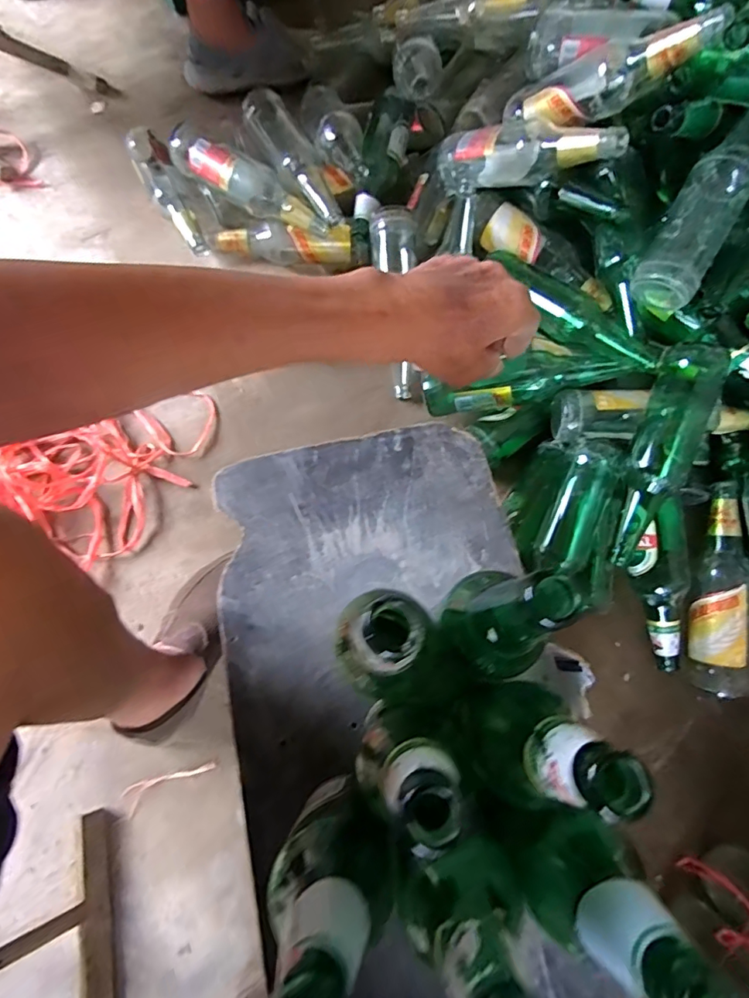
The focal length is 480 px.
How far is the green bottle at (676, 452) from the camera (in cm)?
57.6
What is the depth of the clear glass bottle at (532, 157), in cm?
62.6
